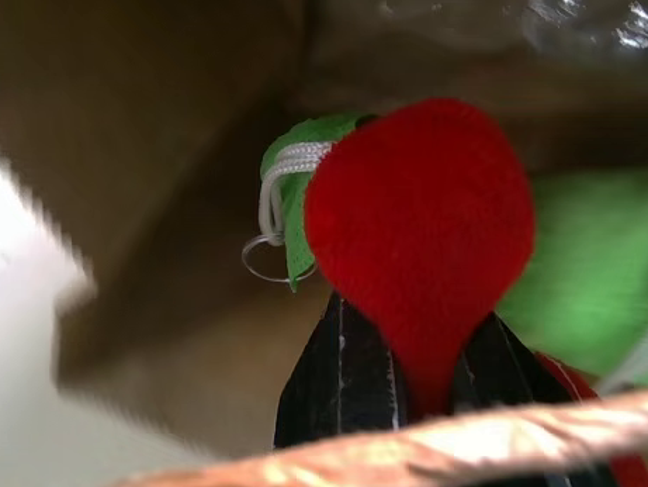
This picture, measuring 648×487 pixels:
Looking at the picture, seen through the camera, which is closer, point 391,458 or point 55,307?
point 391,458

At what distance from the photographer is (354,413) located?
0.064 meters

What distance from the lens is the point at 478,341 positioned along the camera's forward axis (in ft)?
0.218

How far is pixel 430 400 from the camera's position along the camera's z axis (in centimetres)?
6.7

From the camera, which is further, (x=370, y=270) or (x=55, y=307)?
(x=55, y=307)

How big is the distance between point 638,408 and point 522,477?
0.015 meters

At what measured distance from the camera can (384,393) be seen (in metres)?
0.063

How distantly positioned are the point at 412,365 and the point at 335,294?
0.013 m

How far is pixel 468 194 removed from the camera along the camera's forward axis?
70mm

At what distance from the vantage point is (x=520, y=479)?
60mm

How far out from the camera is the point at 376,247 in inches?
2.74

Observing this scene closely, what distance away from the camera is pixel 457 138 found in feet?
0.239

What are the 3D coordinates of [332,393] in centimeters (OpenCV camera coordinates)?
(0.1, 1.7, 6.4)

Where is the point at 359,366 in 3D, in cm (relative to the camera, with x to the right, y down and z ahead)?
(0.4, 1.4, 6.4)

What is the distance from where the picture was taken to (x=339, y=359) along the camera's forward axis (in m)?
0.065

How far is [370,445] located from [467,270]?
2.4 cm

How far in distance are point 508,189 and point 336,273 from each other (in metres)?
0.025

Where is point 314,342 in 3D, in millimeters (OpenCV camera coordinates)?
(-1, 12, 68)

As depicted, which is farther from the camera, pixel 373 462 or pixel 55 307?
pixel 55 307
